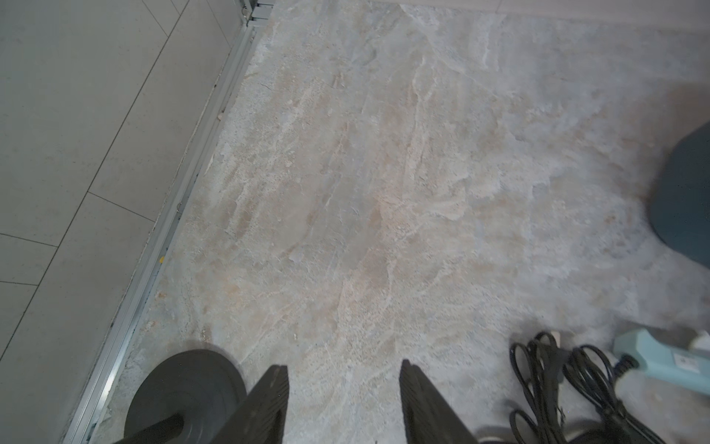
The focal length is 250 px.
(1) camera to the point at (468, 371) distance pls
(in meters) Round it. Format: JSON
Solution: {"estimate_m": 0.23}
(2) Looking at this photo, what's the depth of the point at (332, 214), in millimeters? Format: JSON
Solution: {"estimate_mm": 280}
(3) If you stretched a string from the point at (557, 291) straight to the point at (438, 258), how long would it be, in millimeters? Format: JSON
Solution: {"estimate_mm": 115}
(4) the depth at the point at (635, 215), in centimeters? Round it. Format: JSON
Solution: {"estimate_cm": 25}
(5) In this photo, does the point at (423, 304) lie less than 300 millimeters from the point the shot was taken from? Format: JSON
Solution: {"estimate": true}
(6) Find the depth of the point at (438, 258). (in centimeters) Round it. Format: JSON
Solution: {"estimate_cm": 26}
